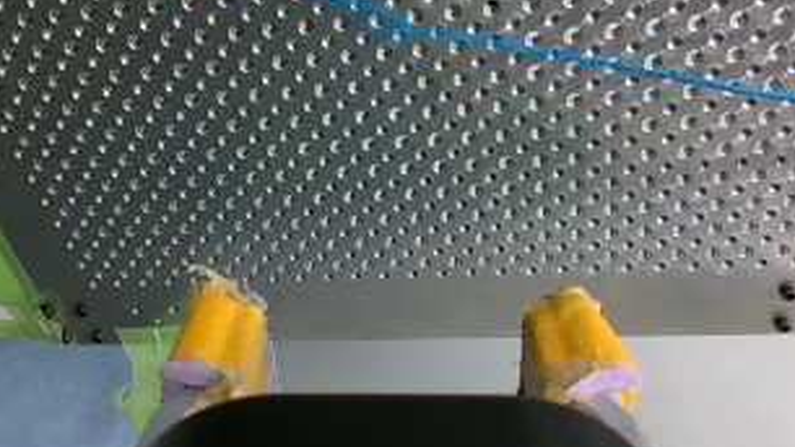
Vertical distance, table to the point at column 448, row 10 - 0 millimetres
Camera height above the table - 375 millimetres
